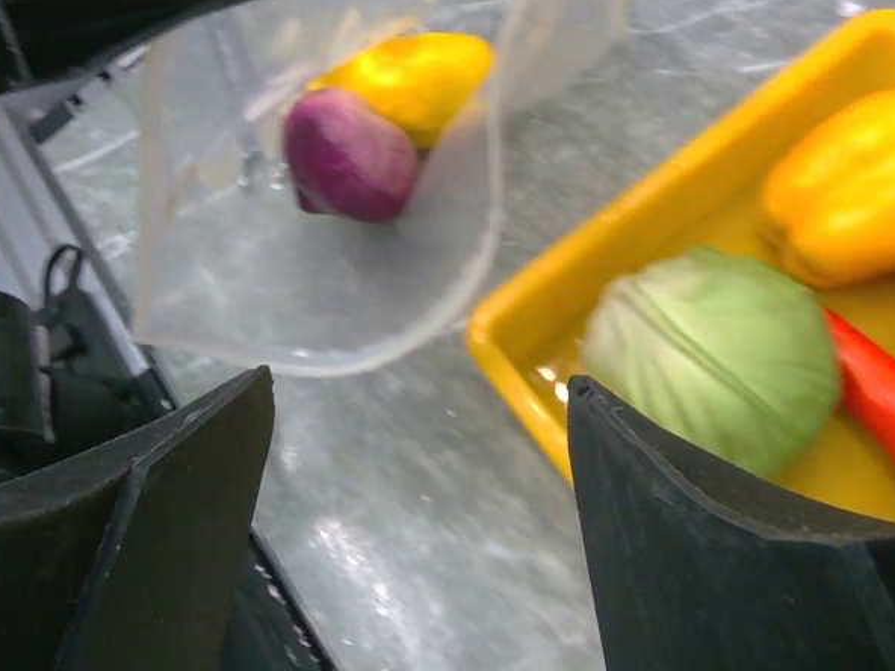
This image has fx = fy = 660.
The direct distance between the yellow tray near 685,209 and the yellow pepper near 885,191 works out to 8.1 centimetres.
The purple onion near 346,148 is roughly 6.7 centimetres across.
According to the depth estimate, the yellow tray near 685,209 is 31.5 centimetres from the camera.
